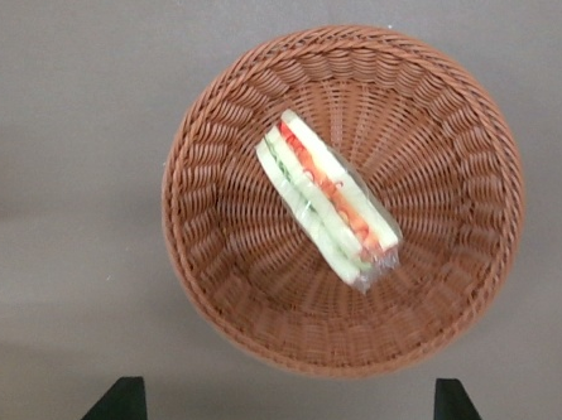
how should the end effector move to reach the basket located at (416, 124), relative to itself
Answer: Right: 9 cm, then up: 10 cm, then forward: 27 cm
